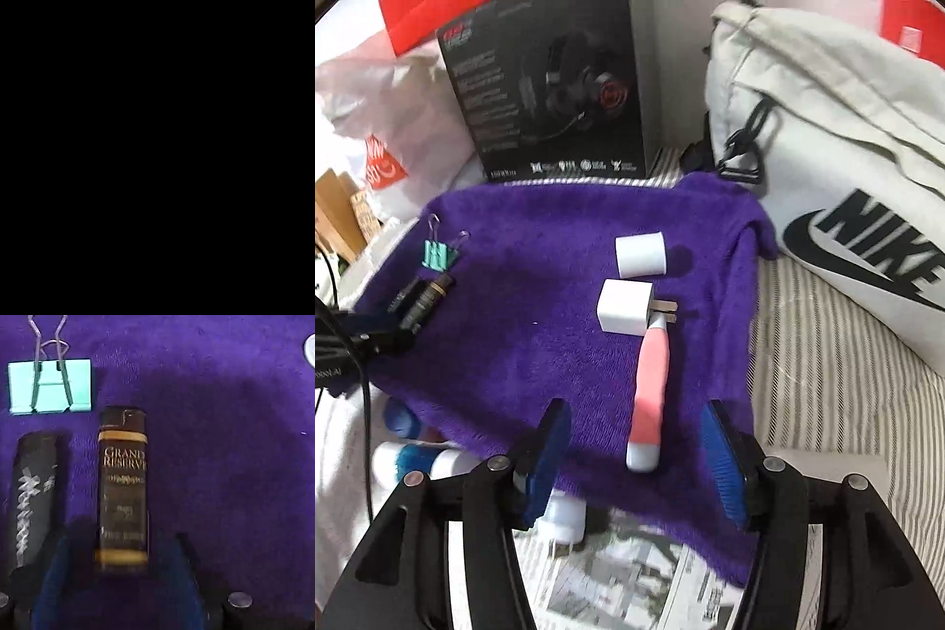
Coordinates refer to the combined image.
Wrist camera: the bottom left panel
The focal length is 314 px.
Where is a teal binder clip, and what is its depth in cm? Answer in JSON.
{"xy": [50, 387], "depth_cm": 15.2}
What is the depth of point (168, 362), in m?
0.180
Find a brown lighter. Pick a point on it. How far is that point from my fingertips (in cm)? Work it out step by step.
Where the fingertips would meet: pixel (117, 542), depth ≈ 13.1 cm
Brown lighter: pixel (123, 474), depth ≈ 13.8 cm
Forward = object depth − fingertip depth = 13.8 − 13.1 = 0.7 cm
Right of the fingertips ≈ 0.3 cm
Down from the fingertips ≈ -2.9 cm
Total distance = √(forward² + right² + down²) = √(0.7² + 0.3² + (-2.9)²) = 3.0 cm
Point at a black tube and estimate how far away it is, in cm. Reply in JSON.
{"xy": [34, 499], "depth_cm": 12.9}
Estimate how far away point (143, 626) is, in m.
0.121
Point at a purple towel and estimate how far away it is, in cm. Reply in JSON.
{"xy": [225, 412], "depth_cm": 17.0}
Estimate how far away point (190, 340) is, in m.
0.190
